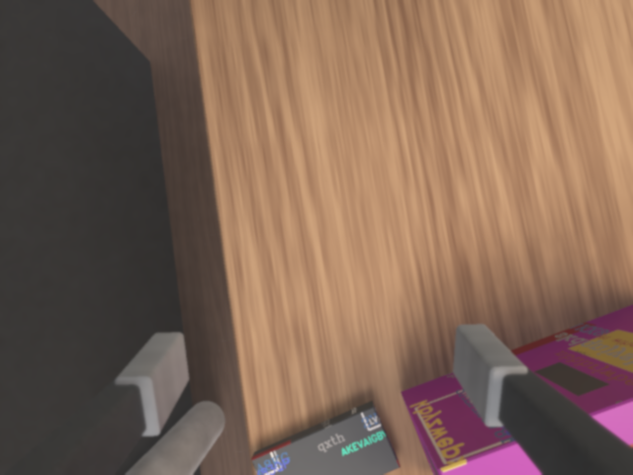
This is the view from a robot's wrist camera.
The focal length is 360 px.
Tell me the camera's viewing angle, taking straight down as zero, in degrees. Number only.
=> 5
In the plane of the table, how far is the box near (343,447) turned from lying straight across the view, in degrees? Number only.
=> 24
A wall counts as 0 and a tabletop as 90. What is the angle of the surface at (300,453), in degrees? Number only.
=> 90
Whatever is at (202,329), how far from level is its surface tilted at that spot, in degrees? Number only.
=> 0
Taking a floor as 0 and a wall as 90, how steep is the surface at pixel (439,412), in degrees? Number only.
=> 90
